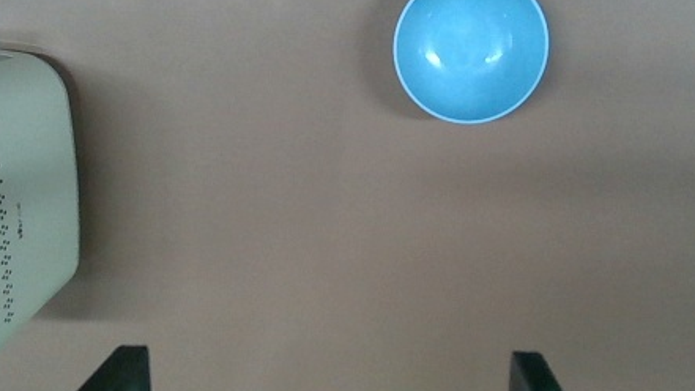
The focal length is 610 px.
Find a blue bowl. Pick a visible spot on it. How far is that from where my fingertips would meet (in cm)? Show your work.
Where the fingertips would meet: at (330, 384), depth ~ 16.4 cm
Blue bowl: at (470, 48), depth ~ 57.4 cm
Forward = object depth - fingertip depth = 57.4 - 16.4 = 41.0 cm
Right of the fingertips ~ 10.6 cm
Down from the fingertips ~ -16.1 cm
Straight-line distance = sqrt(forward**2 + right**2 + down**2) = sqrt(41.0**2 + 10.6**2 + (-16.1)**2) = 45.3 cm
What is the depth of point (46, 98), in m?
0.553
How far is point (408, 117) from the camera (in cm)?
60.4
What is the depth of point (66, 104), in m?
0.588
